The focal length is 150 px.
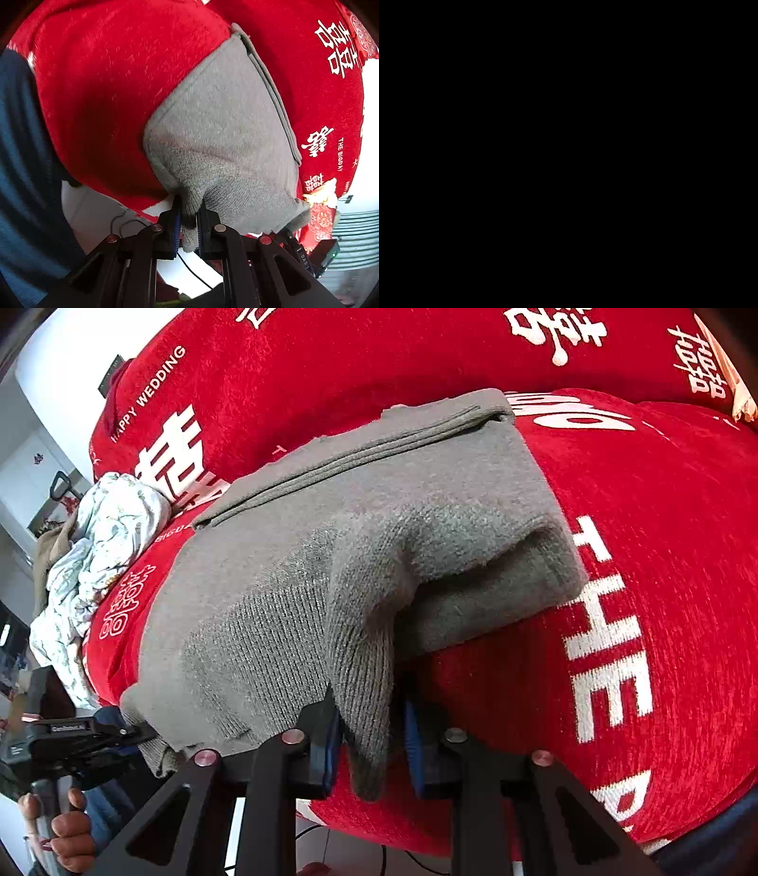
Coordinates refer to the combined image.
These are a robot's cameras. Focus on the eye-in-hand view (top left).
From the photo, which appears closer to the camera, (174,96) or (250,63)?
(174,96)

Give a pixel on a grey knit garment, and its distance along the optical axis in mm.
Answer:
[225, 128], 129 mm

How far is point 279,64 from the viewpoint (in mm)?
343

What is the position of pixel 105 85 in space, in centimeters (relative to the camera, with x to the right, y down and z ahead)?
(-6.1, -5.4, 8.1)

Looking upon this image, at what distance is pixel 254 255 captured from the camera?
6.3 cm

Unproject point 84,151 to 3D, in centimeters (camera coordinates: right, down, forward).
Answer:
(-8.9, -0.8, 9.9)

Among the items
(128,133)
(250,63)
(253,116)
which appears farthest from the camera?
(250,63)

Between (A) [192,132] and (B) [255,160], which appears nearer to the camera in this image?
(A) [192,132]

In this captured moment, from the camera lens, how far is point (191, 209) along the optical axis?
0.102 meters

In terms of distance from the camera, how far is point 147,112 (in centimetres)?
9.9

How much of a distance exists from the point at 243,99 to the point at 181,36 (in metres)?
0.096

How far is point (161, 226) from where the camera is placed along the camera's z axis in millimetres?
80

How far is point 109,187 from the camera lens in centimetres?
13.0

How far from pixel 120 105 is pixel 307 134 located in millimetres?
710

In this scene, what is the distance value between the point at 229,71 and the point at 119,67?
11.1cm

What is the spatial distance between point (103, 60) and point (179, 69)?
0.062m

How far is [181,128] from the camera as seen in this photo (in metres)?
0.107

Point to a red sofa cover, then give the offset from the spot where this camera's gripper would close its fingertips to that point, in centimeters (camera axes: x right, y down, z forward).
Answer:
(113, 90), offset (-5.4, -8.6, -4.6)

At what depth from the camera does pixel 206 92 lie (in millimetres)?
114
